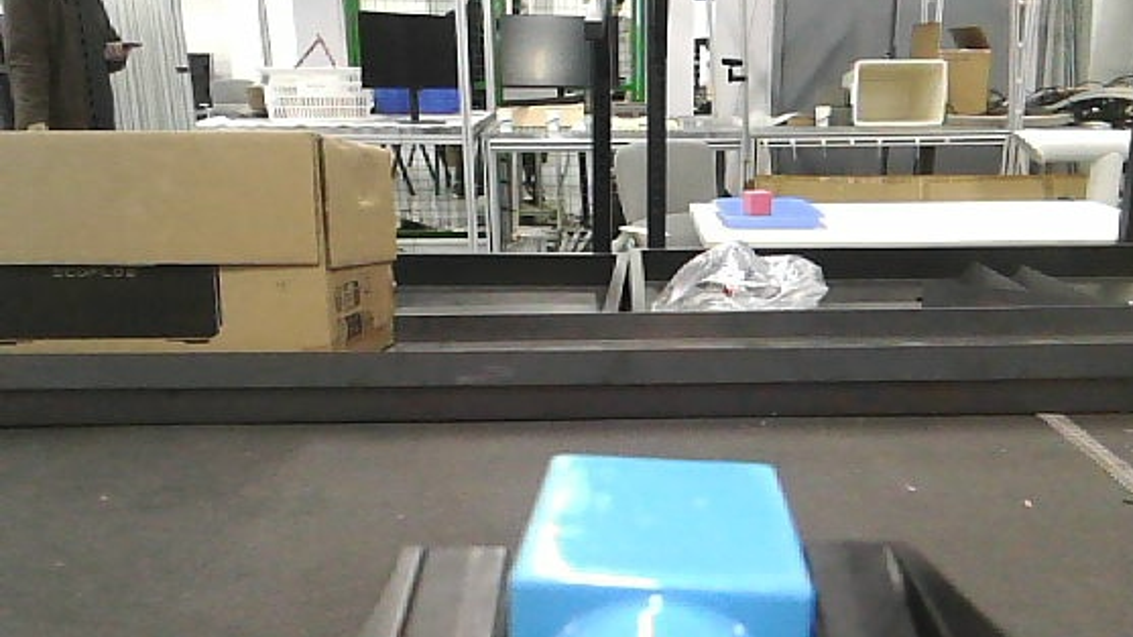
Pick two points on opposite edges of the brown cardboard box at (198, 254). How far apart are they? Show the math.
Real size ≈ 20.9 cm
Opposite edges: (198, 133), (198, 349)
Size in the image = 349 - 133 = 216 px
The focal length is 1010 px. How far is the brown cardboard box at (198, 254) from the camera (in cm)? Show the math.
Distance from the camera = focal length × real size / size in the image = 1010 × 20.9 / 216 = 97.7 cm
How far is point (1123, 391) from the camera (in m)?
1.004
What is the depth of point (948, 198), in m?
3.253
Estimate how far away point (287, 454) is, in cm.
93.3
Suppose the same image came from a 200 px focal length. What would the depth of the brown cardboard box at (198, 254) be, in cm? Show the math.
Distance from the camera = focal length × real size / size in the image = 200 × 20.9 / 216 = 19.4 cm
